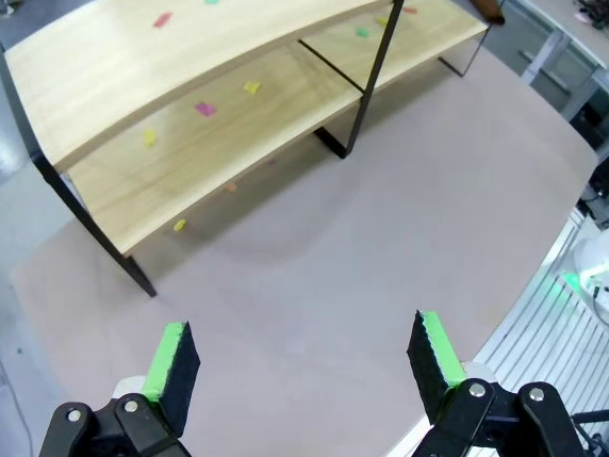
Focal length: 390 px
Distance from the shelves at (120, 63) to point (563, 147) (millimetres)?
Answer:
Close to 936 millimetres.
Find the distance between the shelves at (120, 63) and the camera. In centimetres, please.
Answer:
It's about 28.9 centimetres away.
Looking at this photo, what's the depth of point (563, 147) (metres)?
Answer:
Close to 0.783 metres.
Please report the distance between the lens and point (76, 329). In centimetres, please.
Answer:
Roughly 50.9 centimetres from the viewpoint.
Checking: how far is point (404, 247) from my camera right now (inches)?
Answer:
I'd say 24.6 inches.
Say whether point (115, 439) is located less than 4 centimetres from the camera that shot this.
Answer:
No
